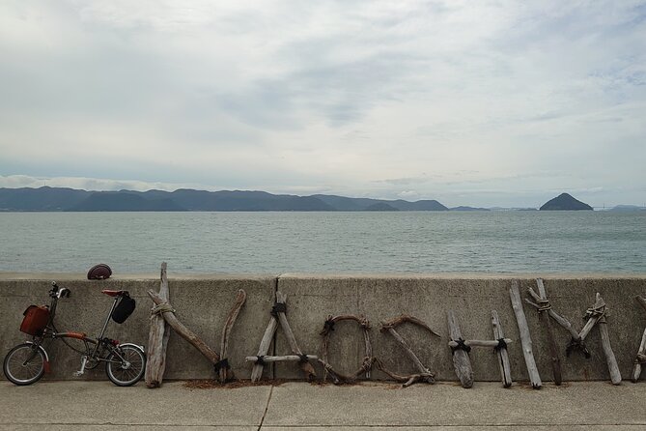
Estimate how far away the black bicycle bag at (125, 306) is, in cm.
646.5
